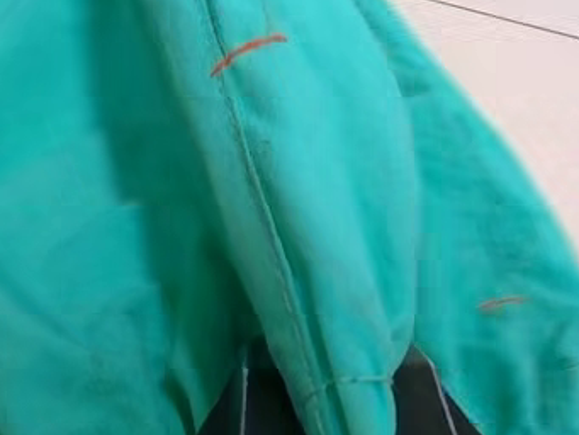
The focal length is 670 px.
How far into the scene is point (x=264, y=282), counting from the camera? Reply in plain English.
The picture puts point (x=264, y=282) at a depth of 0.074 m.
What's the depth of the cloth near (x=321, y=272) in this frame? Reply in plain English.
The camera depth at the cloth near (x=321, y=272) is 0.073 m.
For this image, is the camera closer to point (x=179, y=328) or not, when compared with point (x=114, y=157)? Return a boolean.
True
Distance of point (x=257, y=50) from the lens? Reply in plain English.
Measured from the camera, point (x=257, y=50) is 0.094 m away.
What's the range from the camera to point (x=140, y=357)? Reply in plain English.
Along the camera's viewing axis, point (x=140, y=357) is 0.103 m out.
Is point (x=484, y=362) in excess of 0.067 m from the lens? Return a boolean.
True
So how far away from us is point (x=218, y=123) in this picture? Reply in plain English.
Point (x=218, y=123) sits 0.087 m from the camera.
